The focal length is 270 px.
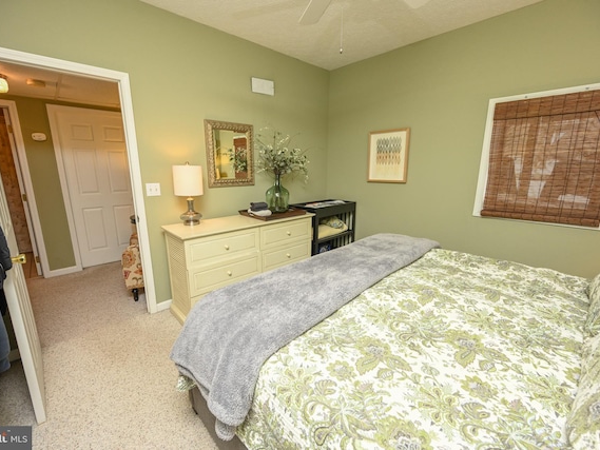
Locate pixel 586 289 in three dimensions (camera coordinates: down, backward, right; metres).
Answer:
(0.35, -1.46, 1.55)

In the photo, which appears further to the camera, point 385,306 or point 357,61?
point 357,61

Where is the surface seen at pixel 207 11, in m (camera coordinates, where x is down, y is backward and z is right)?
(-1.81, -2.25, -0.78)

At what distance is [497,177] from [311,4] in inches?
85.8

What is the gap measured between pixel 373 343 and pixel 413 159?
249 centimetres

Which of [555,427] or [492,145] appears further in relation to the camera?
[492,145]

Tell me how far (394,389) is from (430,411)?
0.10m

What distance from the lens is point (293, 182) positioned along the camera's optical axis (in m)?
3.53

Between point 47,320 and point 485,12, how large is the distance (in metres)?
4.71

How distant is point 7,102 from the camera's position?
9.82 ft

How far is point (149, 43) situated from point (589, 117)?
352cm

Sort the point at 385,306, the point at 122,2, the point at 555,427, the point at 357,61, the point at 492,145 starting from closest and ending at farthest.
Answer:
the point at 555,427, the point at 385,306, the point at 122,2, the point at 492,145, the point at 357,61

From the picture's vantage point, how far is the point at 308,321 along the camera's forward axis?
1130 mm

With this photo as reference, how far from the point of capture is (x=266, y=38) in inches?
108

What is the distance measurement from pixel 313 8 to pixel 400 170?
78.2 inches

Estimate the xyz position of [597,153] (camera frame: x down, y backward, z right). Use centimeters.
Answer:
(-54, -206, 225)

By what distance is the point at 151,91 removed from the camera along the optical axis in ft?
7.44

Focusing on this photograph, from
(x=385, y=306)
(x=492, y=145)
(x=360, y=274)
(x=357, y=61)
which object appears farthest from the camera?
(x=357, y=61)

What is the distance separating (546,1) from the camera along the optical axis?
212cm

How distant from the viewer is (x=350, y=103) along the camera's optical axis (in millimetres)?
3487

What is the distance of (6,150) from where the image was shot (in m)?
4.06

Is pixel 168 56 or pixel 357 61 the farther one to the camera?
pixel 357 61

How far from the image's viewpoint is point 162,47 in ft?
7.47
